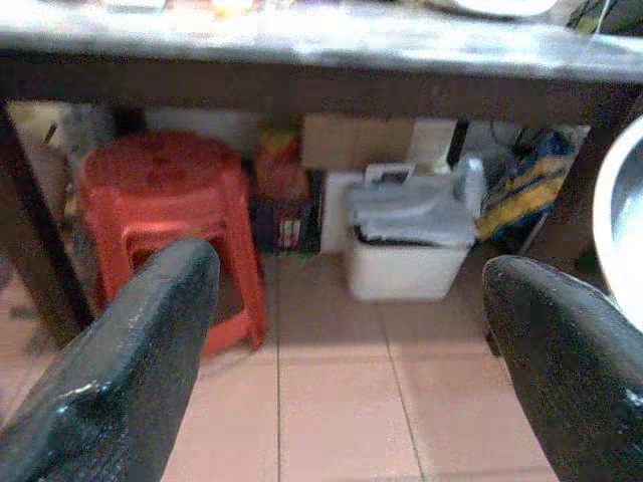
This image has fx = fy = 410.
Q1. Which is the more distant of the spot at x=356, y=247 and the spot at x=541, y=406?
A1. The spot at x=356, y=247

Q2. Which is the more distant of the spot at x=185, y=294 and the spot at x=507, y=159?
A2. The spot at x=507, y=159

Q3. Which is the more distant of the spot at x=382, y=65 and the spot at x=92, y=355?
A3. The spot at x=382, y=65

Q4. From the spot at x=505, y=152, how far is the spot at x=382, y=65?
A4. 0.773 m

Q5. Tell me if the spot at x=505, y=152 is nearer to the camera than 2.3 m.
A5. Yes

